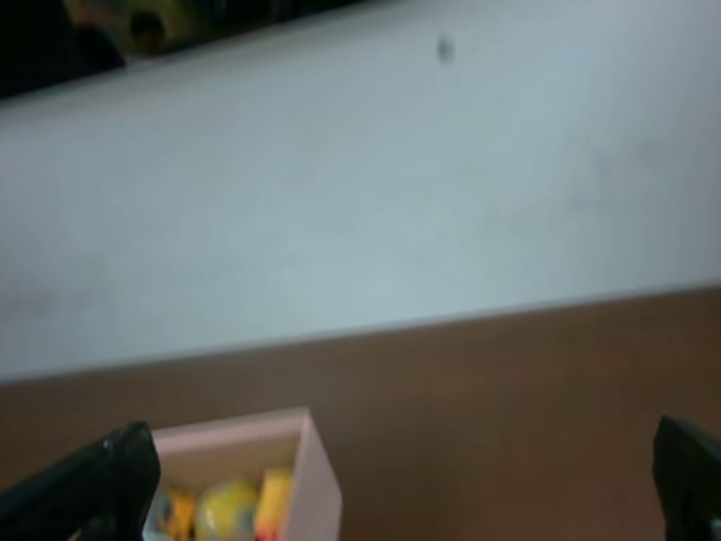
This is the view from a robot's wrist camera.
Operator: Check whether the distance from the camera to pixel column 284, row 197 exceeds 110cm. Reply YES or NO.
Robot: NO
Operator: Check whether the distance from the camera to pixel column 691, row 235 exceeds 40cm. Reply YES or NO.
Robot: YES
Operator: Check whether the distance from the camera to pixel column 295, row 96 exceeds 100cm. Reply YES or NO.
Robot: NO
